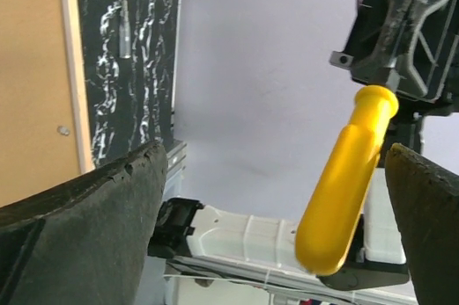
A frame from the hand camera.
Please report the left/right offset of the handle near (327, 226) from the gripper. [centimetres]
1.7 centimetres right.

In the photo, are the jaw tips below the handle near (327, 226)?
No.

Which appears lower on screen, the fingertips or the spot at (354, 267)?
The spot at (354, 267).

